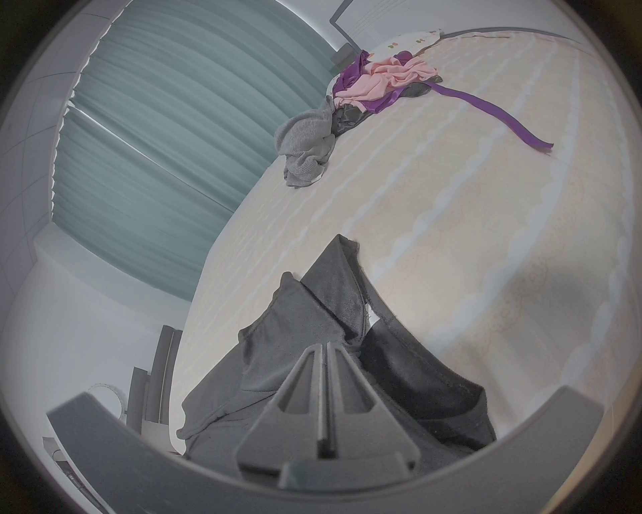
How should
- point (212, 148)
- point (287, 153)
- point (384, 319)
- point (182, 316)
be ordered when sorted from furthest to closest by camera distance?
point (182, 316) > point (212, 148) > point (287, 153) > point (384, 319)

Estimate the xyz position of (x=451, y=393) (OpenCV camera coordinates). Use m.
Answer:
(0.071, 0.074, 0.064)

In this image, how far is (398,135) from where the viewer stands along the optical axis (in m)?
0.218

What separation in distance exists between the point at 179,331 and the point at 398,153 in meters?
2.700

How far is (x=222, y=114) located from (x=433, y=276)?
1705 mm

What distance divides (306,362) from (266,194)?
2.275 feet

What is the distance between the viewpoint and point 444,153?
146 millimetres

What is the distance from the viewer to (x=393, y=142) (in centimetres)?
22.0

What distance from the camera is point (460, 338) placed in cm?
8.2

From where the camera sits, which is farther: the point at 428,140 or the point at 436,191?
the point at 428,140

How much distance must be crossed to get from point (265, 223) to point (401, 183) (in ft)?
1.206

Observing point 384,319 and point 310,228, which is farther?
point 310,228

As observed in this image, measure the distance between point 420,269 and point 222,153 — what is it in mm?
1693

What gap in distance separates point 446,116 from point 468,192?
5.94 inches

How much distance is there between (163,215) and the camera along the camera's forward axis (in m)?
1.362

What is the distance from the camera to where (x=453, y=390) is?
65 millimetres

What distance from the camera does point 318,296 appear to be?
0.553 feet

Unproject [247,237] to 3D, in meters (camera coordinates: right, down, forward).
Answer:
(-0.239, -0.065, 0.537)

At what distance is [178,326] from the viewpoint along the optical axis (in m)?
1.784

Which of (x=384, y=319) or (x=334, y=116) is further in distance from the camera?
(x=334, y=116)

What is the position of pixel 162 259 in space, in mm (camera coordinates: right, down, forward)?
(-1925, 30, 1650)

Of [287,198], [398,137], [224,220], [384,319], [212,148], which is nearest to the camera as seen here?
[384,319]

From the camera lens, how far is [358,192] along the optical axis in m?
0.222
